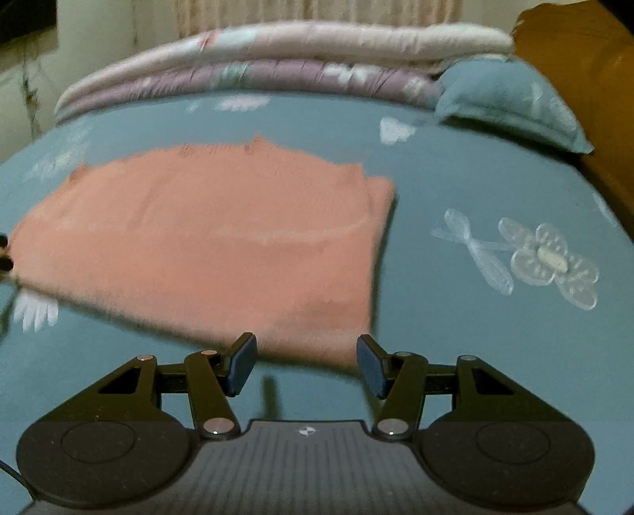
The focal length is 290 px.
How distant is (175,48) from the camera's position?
0.673 metres

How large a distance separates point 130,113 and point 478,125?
990mm

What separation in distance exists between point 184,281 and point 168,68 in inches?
36.53

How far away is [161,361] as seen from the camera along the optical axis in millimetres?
169

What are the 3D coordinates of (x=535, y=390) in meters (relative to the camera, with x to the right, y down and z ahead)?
(0.166, 0.086, 0.153)

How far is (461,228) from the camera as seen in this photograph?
0.926 feet

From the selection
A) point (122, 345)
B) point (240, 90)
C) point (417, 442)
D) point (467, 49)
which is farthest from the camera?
point (240, 90)

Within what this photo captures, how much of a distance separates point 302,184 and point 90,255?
236 mm

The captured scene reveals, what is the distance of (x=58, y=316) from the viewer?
18.7 centimetres

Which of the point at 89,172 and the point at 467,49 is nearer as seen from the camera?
the point at 89,172

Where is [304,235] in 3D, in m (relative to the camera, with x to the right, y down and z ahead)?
(-0.003, -0.030, 0.234)

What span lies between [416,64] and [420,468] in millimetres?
855

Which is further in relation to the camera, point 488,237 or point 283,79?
point 283,79

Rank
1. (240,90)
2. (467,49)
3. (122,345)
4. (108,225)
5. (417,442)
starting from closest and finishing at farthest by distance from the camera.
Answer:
(417,442) → (122,345) → (108,225) → (467,49) → (240,90)

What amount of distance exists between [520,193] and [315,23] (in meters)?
0.681

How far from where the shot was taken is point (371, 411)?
0.517 feet

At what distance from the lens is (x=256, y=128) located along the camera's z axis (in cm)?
48.3

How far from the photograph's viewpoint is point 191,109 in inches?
24.20

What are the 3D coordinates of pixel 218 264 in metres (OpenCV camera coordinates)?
(-0.070, -0.006, 0.224)

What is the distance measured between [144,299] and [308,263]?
0.132 metres

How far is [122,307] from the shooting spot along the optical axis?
198mm

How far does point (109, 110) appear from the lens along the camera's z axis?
31.39 inches

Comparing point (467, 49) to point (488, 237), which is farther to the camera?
point (467, 49)
